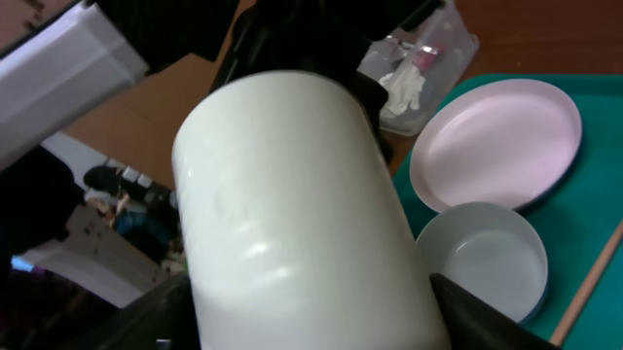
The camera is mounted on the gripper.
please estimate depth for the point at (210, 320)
I'd say 0.076 meters.
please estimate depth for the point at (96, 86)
I'd say 0.217 meters.
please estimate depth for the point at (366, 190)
I'd say 0.084 meters.
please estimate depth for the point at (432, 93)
I'd say 0.490 meters.
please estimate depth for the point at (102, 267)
I'd say 0.335 meters.
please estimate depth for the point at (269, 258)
I'd say 0.072 meters.
